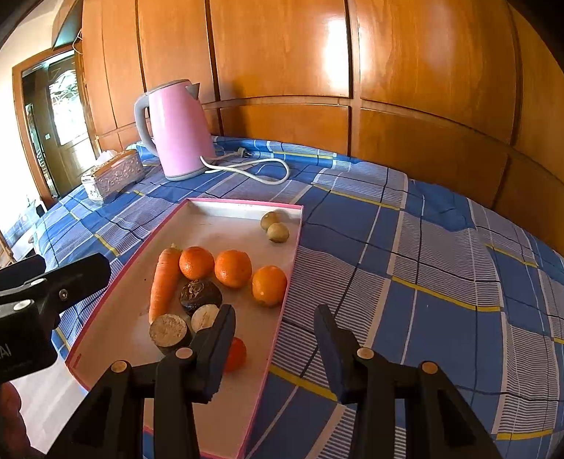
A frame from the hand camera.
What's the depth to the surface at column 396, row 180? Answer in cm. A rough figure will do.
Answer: 40 cm
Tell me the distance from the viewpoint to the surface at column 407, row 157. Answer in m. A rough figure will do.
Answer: 0.43 m
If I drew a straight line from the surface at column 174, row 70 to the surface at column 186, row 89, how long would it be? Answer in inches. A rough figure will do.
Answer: 12 in
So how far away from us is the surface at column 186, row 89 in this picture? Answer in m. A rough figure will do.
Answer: 0.40 m
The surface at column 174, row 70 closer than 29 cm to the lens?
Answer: no
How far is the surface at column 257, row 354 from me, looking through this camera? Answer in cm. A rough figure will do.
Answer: 17 cm
